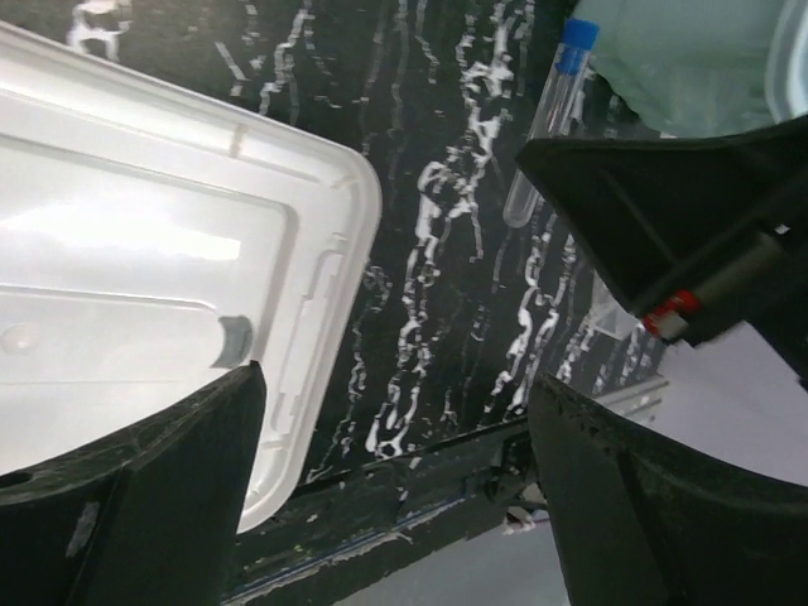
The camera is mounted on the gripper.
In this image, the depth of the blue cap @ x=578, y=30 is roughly 7.9 inches.
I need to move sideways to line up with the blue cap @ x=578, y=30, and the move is 2.7 inches right.
